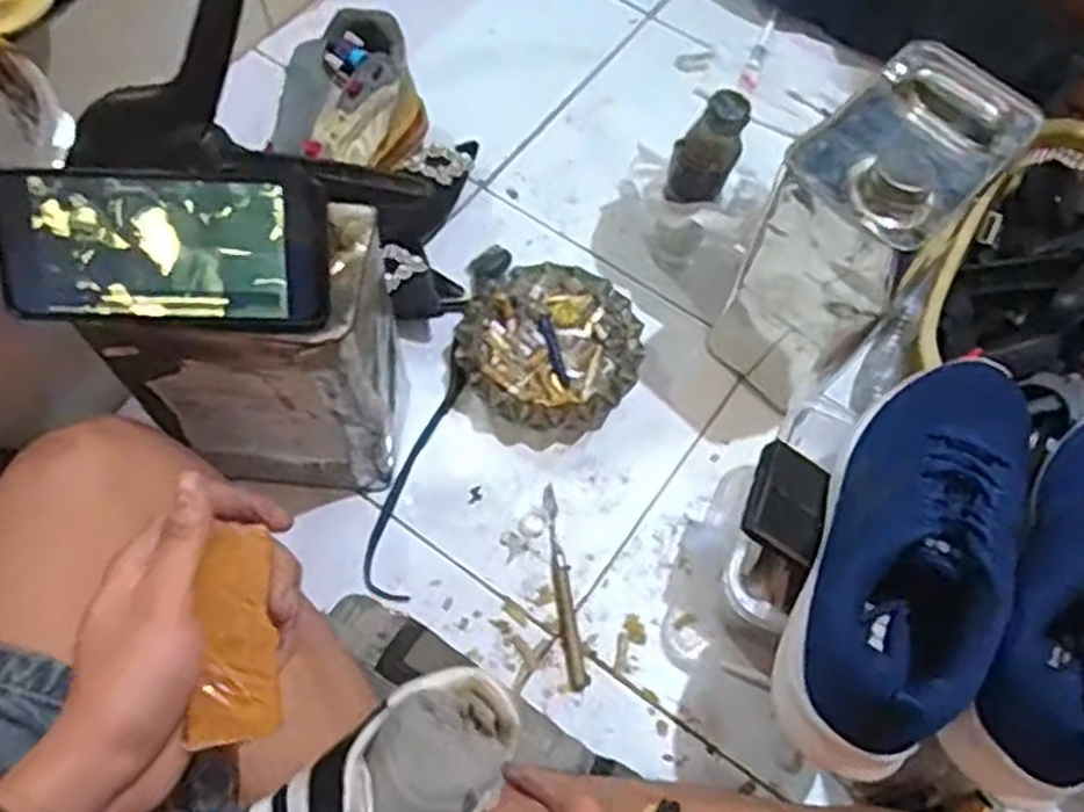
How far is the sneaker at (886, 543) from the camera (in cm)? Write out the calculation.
Edges: (982, 358), (848, 778)
Actual span parallel to the image plane ≈ 26.7 cm
Span in the image = √((982 - 848)² + (778 - 358)²) = 441 px
Focal length ≈ 870 px
Distance = focal length × actual span / span in the image = 870 × 26.7 / 441 = 52.7 cm
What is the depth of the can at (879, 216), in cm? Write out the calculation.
Edges: (977, 66), (720, 361)
Actual span parallel to the image plane ≈ 29.7 cm
Span in the image = √((977 - 720)² + (361 - 66)²) = 391 px
Distance = focal length × actual span / span in the image = 870 × 29.7 / 391 = 66.1 cm
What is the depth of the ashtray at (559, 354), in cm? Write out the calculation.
Edges: (450, 354), (644, 354)
Actual span parallel to the image plane ≈ 16.1 cm
Span in the image = 644 - 450 = 194 px
Distance = focal length × actual span / span in the image = 870 × 16.1 / 194 = 72.2 cm
